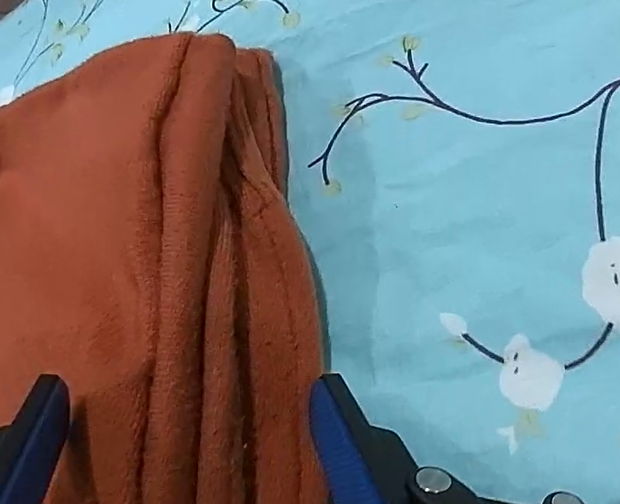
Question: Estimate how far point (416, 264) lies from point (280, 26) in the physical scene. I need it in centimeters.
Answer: 12.2 cm

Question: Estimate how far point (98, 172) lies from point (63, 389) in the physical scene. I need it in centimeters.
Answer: 7.3 cm

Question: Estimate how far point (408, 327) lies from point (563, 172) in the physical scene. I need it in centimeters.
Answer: 6.2 cm

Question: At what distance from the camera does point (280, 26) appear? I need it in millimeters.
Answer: 195 mm

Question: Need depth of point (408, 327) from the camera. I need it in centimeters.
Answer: 12.9 cm

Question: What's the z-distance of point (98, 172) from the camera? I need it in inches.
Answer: 5.6 in

